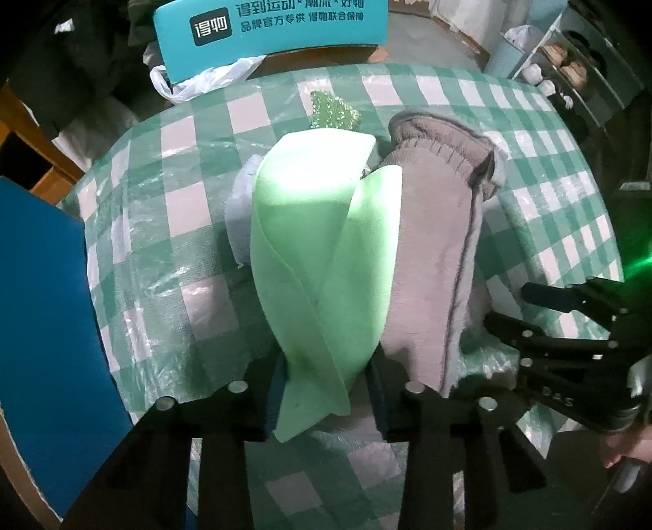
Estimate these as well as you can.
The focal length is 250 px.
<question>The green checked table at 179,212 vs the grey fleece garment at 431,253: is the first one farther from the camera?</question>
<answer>Yep.</answer>
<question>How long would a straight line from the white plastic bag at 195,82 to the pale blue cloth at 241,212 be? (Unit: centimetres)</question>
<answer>They're about 29.1 centimetres apart.</answer>
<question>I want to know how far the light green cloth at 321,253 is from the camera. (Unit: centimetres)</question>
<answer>Around 8.7 centimetres.</answer>
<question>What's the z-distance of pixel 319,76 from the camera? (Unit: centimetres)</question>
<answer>Somewhere near 16.6 centimetres.</answer>
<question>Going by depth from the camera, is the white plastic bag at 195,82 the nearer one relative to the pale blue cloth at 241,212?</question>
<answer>Nope.</answer>
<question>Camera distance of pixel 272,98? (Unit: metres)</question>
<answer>Roughly 0.163 metres from the viewpoint.</answer>
